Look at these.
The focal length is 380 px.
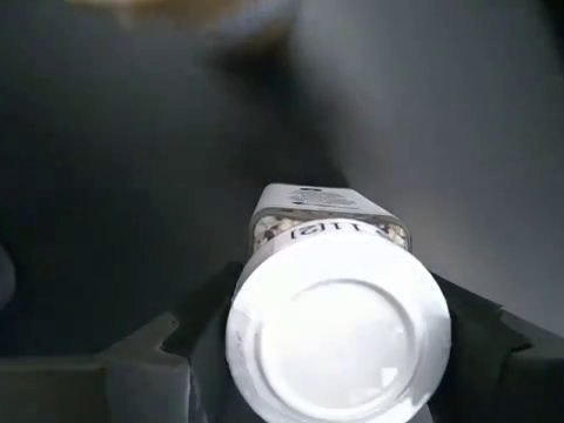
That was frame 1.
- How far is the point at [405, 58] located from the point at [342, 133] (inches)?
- My estimate is 1.7 inches.
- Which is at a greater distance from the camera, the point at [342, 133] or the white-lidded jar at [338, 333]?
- The point at [342, 133], by depth.
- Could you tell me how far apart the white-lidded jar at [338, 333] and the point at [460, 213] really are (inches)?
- Around 5.8 inches, point to point.
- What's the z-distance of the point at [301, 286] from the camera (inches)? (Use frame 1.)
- Looks like 3.0 inches.
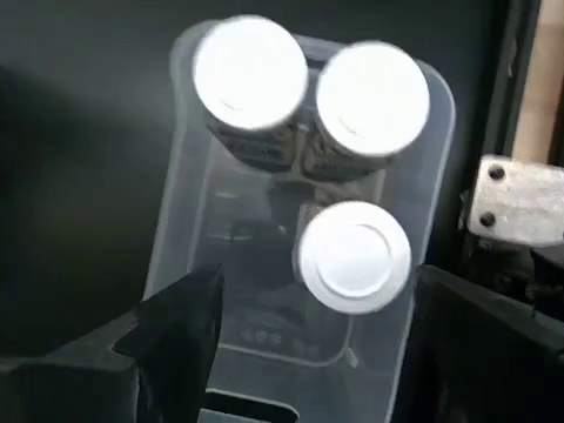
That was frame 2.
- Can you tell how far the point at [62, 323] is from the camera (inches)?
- Close to 10.5 inches.
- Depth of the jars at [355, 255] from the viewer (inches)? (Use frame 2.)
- It's about 5.8 inches away.
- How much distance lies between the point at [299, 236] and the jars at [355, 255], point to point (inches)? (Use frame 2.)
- My estimate is 4.6 inches.
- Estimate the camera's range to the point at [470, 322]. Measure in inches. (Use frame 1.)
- Approximately 2.7 inches.
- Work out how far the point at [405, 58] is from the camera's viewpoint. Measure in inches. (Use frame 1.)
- Estimated at 6.9 inches.
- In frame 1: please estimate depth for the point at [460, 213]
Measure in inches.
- It's roughly 7.8 inches from the lens.
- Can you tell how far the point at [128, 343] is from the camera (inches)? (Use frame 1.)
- The point at [128, 343] sits about 2.5 inches away.
